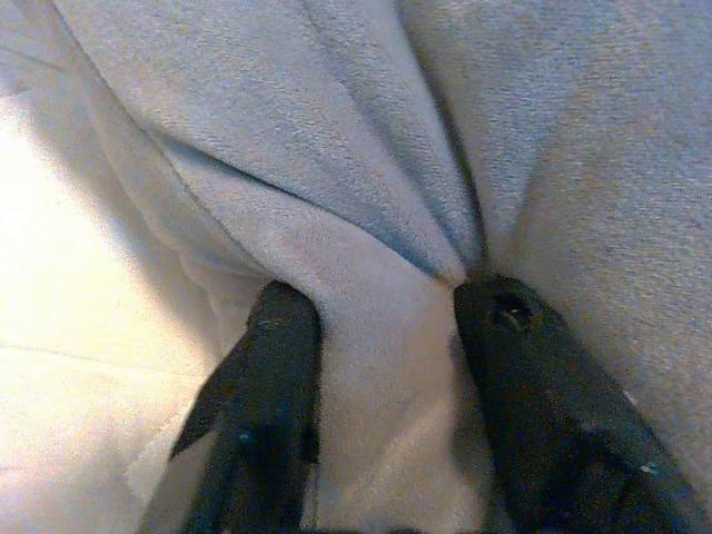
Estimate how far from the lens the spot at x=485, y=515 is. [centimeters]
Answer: 7.9 centimetres
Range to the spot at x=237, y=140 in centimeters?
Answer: 7.4 centimetres
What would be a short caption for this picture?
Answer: Gripper fingers at soft, creased fabric
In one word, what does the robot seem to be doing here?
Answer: Grasping
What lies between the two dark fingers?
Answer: A fold of greyish cloth
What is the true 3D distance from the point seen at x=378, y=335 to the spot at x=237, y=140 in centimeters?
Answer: 4.1 centimetres
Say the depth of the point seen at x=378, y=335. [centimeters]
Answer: 8.2 centimetres
